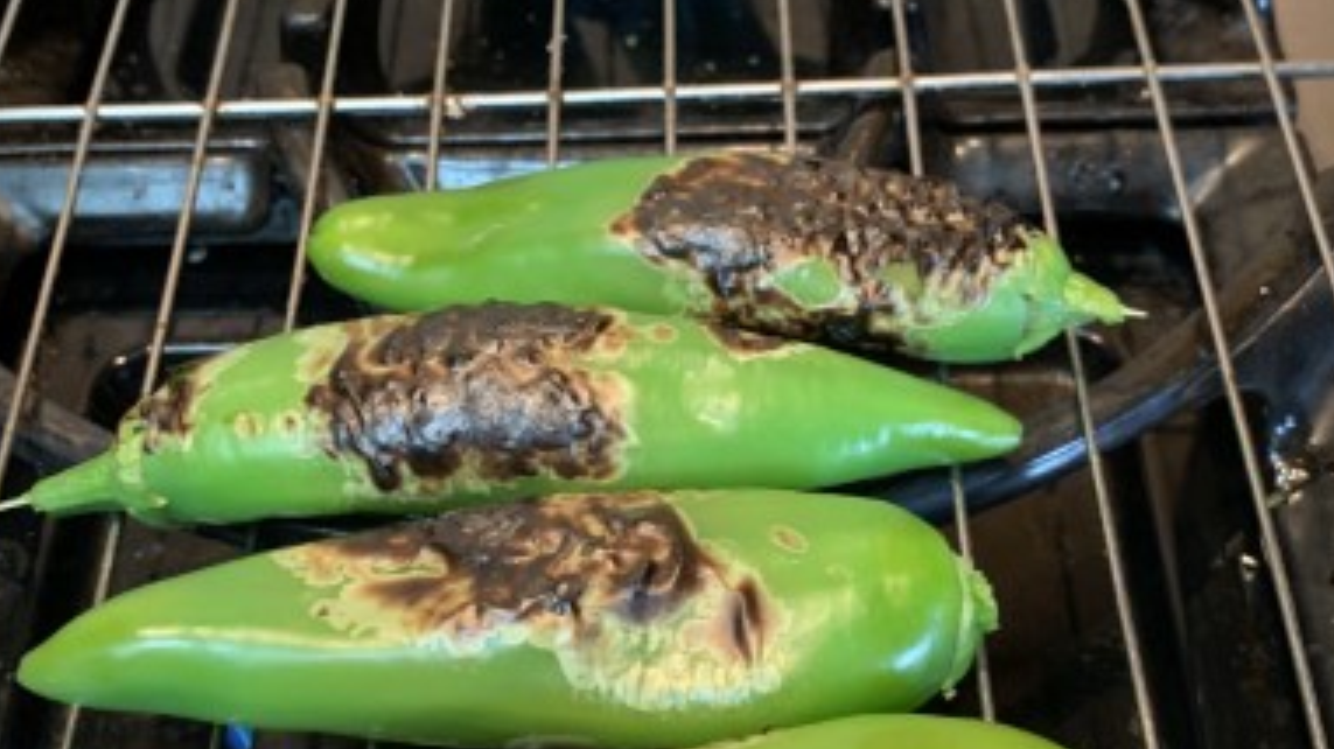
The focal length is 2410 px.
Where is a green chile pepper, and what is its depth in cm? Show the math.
Location: (512, 421)
Endpoints: (22, 498), (996, 407)
Apparent span = √((996 − 22)² + (498 − 407)²) = 978 px
True span ≈ 16.5 cm
Depth = focal length × true span ÷ apparent span = 2410 × 16.5 ÷ 978 = 40.7 cm
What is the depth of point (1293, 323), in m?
0.439
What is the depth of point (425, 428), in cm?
40.4
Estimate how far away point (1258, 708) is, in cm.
42.5
